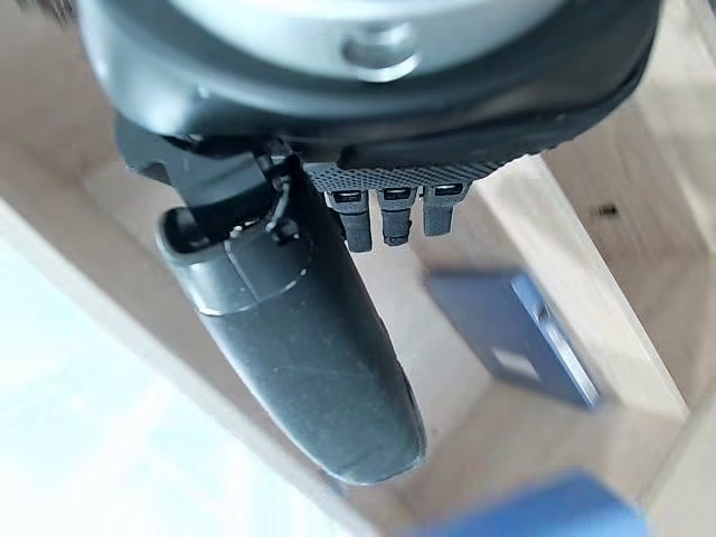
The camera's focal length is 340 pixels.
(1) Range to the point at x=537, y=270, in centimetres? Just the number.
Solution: 40.4
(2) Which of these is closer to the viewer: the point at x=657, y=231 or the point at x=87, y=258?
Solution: point at x=87, y=258
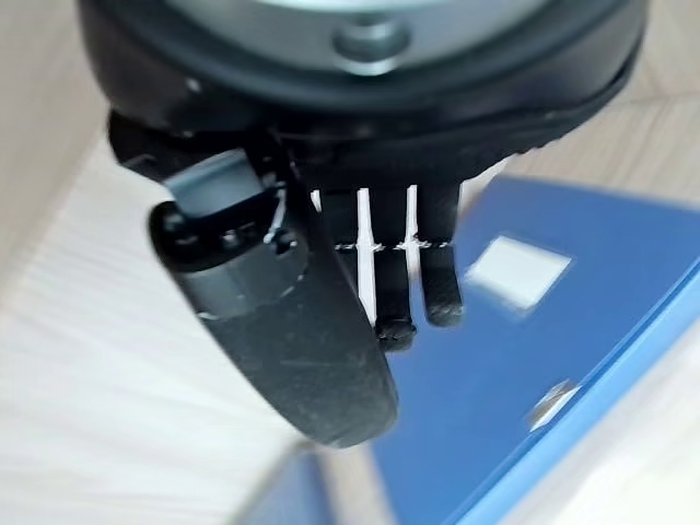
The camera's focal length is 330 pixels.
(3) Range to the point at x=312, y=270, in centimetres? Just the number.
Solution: 6.2
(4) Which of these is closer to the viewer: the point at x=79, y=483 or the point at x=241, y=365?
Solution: point at x=241, y=365
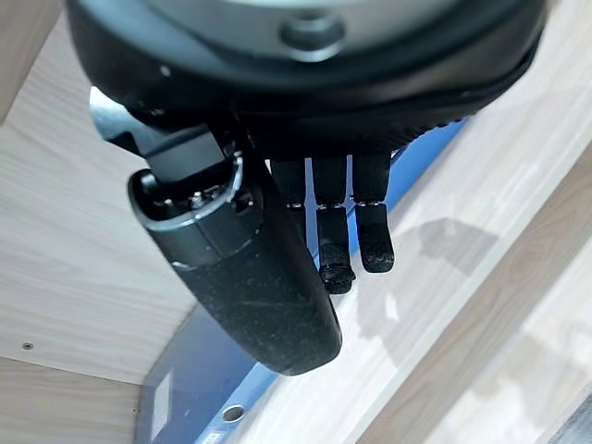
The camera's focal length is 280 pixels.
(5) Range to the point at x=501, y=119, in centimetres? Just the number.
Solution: 25.9
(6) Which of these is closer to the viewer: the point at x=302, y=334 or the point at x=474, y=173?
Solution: point at x=302, y=334
